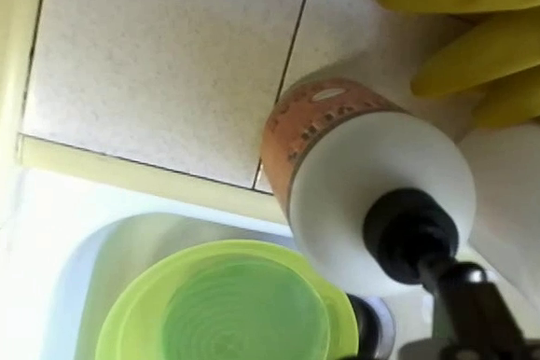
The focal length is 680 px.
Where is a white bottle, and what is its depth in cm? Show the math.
Position in the image: (349, 151)
Edge pixels: (292, 234), (429, 123)
Size in the image = √((429 - 292)² + (234 - 123)²) = 176 px
Actual size ≈ 6.0 cm
Distance from the camera = focal length × actual size / size in the image = 680 × 6.0 / 176 = 23.2 cm
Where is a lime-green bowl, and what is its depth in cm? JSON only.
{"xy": [228, 322], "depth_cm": 50.3}
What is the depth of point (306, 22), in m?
0.321
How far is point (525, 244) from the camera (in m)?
0.270
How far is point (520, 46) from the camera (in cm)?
30.6
